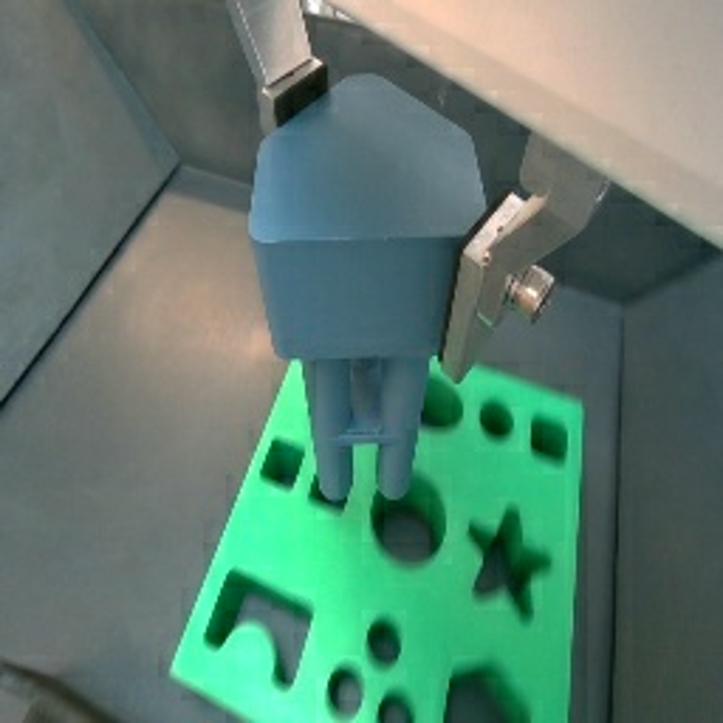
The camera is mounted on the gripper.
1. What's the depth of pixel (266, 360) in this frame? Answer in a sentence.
Pixel (266, 360) sits about 431 millimetres away.
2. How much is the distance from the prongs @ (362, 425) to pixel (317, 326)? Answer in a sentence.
I'd say 72 millimetres.
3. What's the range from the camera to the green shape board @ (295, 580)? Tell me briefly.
Approximately 290 millimetres.
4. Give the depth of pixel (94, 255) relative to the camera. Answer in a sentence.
I'd say 488 millimetres.
